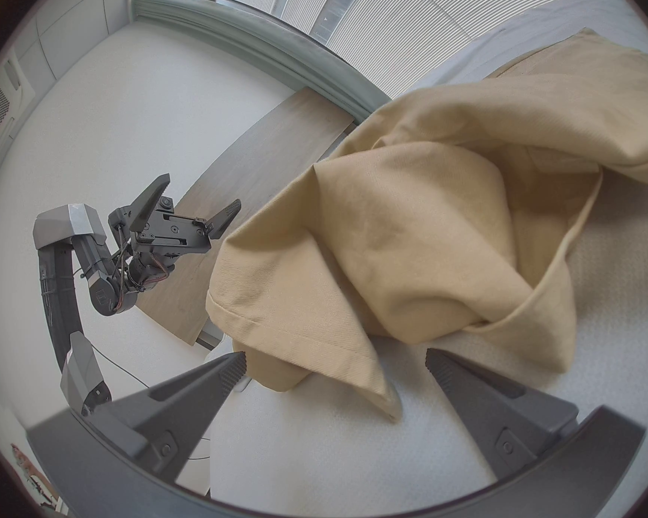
Could you estimate how far the spot at (207, 176) is from the camera? No need to be exact. Tell me briefly.
Answer: Maybe 794mm.
Out of the spot at (228, 264) and the spot at (186, 300), which one is the farther away? Tell me briefly.
Answer: The spot at (186, 300) sits farther back.
Does the gap between the lens and the spot at (186, 191) exceed 500mm?
Answer: yep
Camera-to-spot at (194, 287) range? No need to be exact. Tell me briefly.
Answer: Around 729mm.
In the actual world, the spot at (305, 96) is how far from the spot at (186, 191)? No need to be exact. Tell me briefly.
Answer: That's roughly 890mm.
